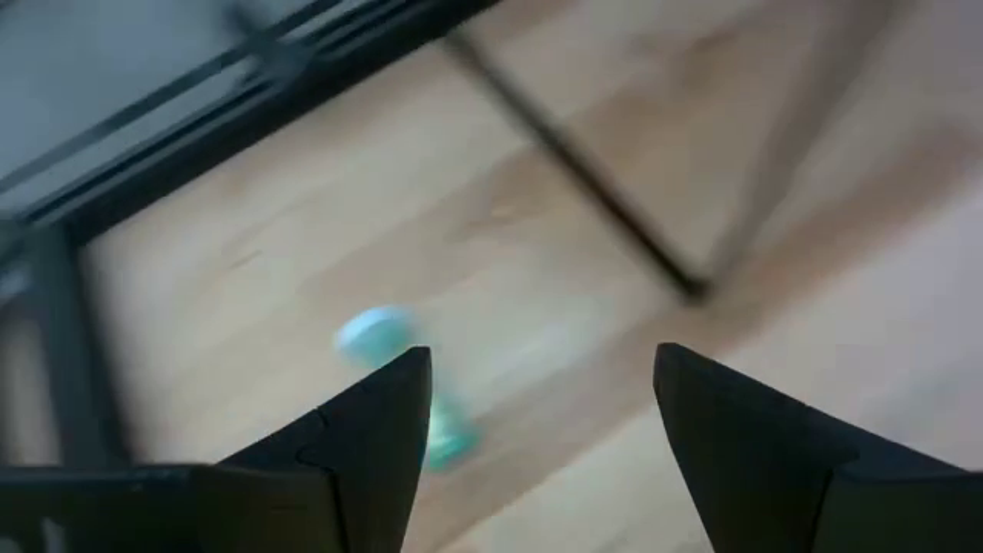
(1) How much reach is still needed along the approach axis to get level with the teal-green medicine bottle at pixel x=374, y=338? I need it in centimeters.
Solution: 8 cm or so.
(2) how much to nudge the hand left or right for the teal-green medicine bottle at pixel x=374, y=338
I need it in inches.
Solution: Around 2 in to the left.
